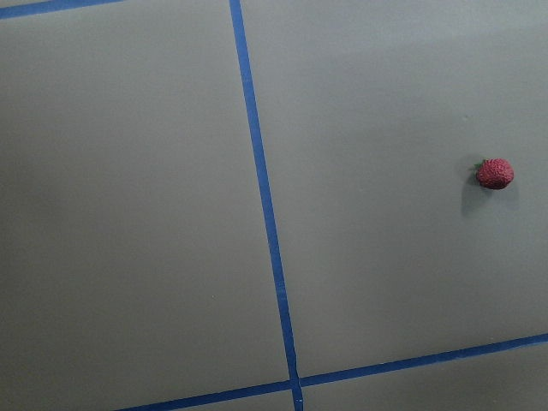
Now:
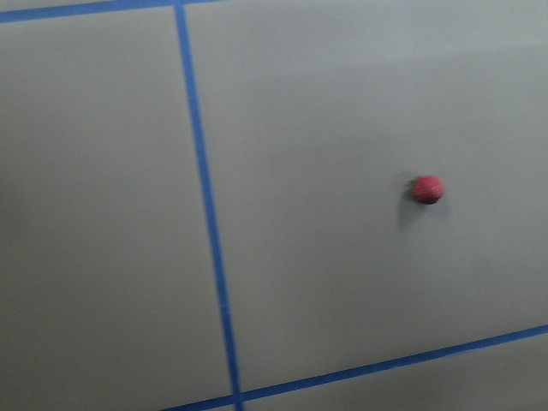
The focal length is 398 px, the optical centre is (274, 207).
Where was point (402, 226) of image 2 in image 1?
[466, 212]
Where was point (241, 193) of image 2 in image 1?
[299, 178]
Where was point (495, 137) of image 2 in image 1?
out of view
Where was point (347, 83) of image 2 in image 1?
[409, 61]
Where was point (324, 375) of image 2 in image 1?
[382, 364]
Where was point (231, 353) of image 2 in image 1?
[289, 339]
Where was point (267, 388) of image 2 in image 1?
[325, 375]
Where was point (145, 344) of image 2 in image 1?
[204, 328]
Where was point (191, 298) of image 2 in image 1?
[249, 284]
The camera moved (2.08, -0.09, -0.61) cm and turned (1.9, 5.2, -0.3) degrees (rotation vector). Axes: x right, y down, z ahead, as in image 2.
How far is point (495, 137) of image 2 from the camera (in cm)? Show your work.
In image 1: out of view, so can't triangulate
Estimated depth ≈ 43.0 cm
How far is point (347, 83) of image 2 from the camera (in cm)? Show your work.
In image 1: (409, 61)
Lens distortion: small
With the camera's turn undone = (409, 61) rotated by (-1.9, -5.2, 0.3) degrees = (369, 80)
Parallax in x = 369 - 347 = 22 px
Pixels from centre = 369 - 274 = 95 px
Depth = (focal length · move right - pixels from centre · move ahead) / parallax = (398 · 2.08 - 95 · (-0.61)) / 22 = (827.84 - (-57.95)) / 22 = 885.79 / 22 = 40.3 cm
